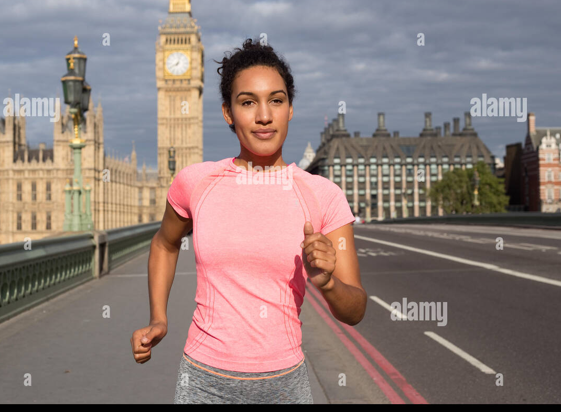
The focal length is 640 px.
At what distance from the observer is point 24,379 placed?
19.2 ft

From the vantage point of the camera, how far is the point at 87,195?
56.5 ft

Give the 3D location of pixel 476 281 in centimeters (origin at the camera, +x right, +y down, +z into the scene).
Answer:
(410, 159, 1358)

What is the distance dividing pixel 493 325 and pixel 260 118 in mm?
7557

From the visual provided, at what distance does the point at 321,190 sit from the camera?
228 centimetres

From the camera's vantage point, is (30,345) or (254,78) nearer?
(254,78)

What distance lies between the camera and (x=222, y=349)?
2.19m

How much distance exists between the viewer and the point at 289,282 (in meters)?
2.18

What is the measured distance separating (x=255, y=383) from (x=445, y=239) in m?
28.1

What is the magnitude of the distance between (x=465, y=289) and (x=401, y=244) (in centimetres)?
1534

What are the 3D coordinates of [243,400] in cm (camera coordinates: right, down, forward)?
(-13, 66, 218)

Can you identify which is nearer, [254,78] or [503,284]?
[254,78]

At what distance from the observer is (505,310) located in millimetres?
10083

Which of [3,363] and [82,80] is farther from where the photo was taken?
[82,80]

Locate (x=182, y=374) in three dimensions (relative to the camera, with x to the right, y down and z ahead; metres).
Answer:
(-0.35, 0.60, 2.30)

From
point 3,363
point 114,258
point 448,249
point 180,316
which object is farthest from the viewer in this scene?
point 448,249

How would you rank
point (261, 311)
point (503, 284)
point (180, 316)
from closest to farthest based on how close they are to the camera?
point (261, 311) → point (180, 316) → point (503, 284)

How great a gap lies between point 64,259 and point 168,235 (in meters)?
10.4

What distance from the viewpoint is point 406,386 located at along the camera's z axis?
6.12m

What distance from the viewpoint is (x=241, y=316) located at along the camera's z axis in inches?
85.2

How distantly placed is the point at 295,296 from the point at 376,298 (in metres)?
10.2

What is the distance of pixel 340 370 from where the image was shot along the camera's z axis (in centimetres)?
679

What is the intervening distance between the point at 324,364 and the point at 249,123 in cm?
522
